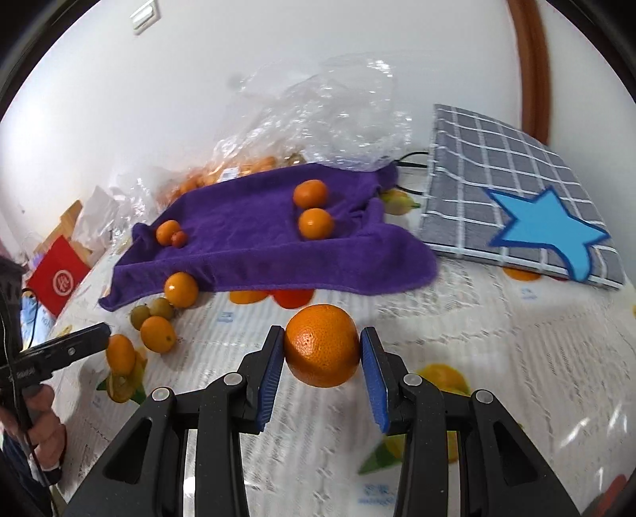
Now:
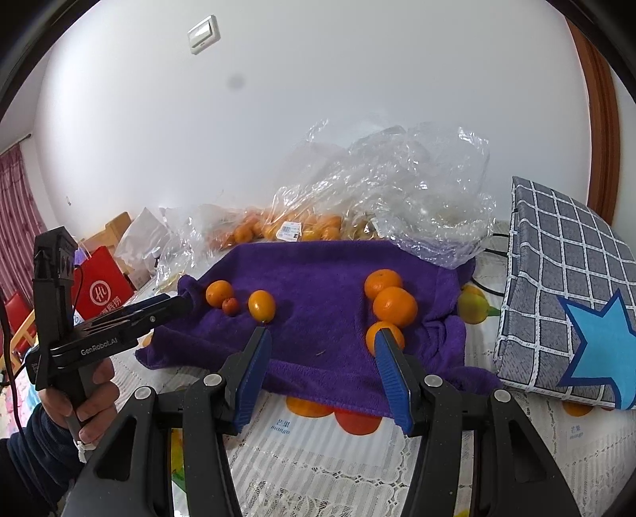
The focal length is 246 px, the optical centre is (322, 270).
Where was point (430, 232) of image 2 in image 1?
[352, 151]
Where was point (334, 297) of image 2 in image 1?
[269, 212]
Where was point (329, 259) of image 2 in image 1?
[264, 187]
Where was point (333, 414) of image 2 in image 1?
[271, 296]
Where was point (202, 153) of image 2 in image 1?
[146, 124]
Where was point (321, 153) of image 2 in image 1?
[254, 104]
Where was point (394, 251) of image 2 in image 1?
[321, 171]
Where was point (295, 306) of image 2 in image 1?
[235, 226]
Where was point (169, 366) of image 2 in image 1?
[130, 301]
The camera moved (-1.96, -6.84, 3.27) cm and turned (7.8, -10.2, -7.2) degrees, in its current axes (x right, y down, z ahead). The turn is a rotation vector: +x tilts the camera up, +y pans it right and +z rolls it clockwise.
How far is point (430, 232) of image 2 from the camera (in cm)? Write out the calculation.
In image 1: (352, 151)
Lens distortion: too large to triangulate
Depth by eye: about 29.6 cm
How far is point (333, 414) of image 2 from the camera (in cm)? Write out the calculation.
In image 1: (271, 296)
Lens distortion: too large to triangulate
Depth by eye: about 17.1 cm
